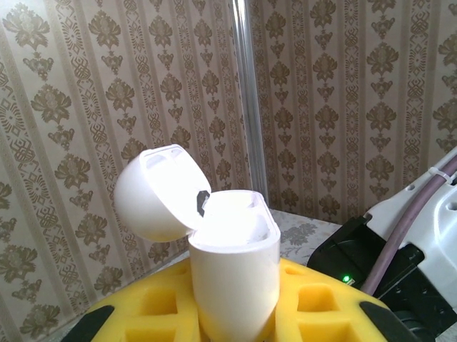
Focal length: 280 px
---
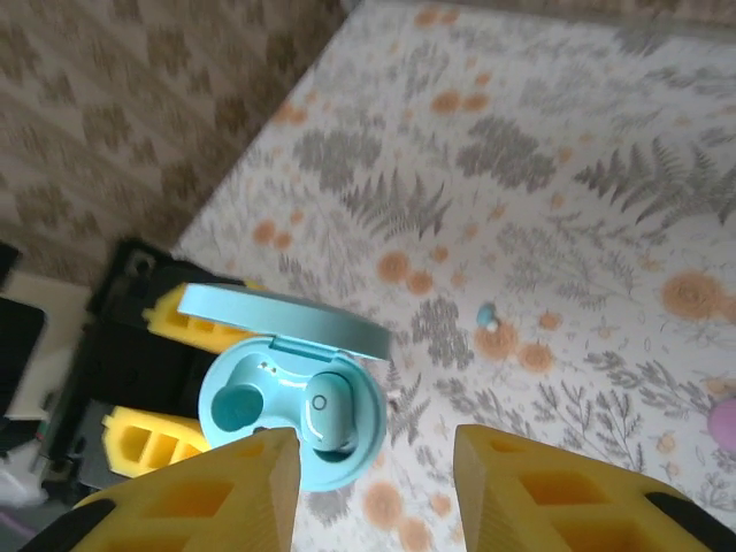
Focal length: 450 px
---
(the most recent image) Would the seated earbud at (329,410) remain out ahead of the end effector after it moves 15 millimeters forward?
yes
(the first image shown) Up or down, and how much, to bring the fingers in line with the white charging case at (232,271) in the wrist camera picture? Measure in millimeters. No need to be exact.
up: 28 millimeters
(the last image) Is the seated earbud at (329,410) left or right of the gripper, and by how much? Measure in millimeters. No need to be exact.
left: 12 millimeters
